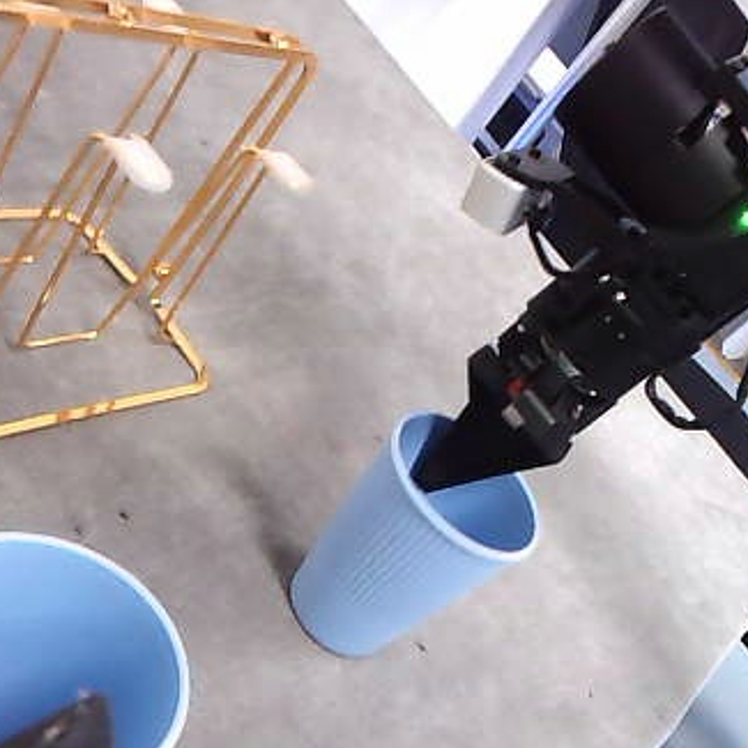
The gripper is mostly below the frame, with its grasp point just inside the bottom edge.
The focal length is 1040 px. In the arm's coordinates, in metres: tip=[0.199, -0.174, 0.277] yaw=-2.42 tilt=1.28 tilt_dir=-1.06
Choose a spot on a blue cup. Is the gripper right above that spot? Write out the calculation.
Blue cup: pixel (403, 548)
Where the gripper would land: below the image
Gap right in the image ~ 0.093 m
Gap up in the image ~ 0.246 m
Image right, in the arm's axes = (cos(yaw), sin(yaw)) = (cos(-2.42), sin(-2.42)) = (-0.751, -0.661)
Image up, in the arm's axes = (-sin(yaw), cos(yaw)) = (0.661, -0.751)
Move = gap right * image right + gap up * image up = 0.093 * (-0.751, -0.661) + 0.246 * (0.661, -0.751) = (0.093, -0.246) m
New position = tip + move = (0.199, -0.174) + (0.093, -0.246) = (0.292, -0.420) m
Distance to move = sqrt(0.093**2 + (-0.246)**2) = 0.263 m
Lined up (within 0.02 m)? 0.263 >= 0.02, so no
